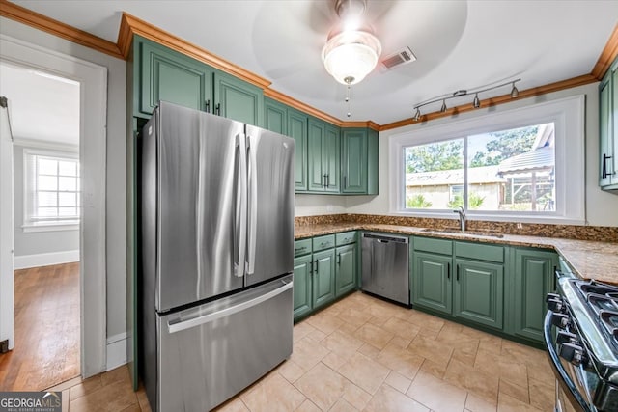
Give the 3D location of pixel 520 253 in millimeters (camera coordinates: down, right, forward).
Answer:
(412, 1844, 2053)

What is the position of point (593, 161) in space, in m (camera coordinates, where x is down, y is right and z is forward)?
(-0.40, 2.59, 2.14)

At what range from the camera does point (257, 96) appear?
2172mm

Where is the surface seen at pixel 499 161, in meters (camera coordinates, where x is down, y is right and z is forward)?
(-0.51, 2.18, 2.70)

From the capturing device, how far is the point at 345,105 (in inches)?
111

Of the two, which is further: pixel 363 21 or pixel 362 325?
pixel 362 325

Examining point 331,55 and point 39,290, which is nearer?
point 331,55

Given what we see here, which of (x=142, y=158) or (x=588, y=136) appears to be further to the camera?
(x=588, y=136)

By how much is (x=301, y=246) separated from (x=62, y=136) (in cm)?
504

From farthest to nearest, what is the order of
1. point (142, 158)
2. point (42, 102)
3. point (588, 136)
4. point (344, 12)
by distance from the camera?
point (42, 102), point (588, 136), point (142, 158), point (344, 12)

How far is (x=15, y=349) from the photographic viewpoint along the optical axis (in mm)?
1894

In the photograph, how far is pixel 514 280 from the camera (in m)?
2.09

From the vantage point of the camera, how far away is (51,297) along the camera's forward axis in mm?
2914

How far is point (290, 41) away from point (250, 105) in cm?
66

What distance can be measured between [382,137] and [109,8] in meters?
3.21

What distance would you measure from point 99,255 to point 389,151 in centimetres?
347

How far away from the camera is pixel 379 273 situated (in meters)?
2.95

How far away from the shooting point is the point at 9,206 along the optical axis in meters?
1.82

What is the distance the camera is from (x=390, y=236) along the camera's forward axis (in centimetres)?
285

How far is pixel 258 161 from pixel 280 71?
99 cm

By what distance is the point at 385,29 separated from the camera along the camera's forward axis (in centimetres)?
151

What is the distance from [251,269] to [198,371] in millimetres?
614

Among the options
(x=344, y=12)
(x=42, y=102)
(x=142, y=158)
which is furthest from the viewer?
(x=42, y=102)
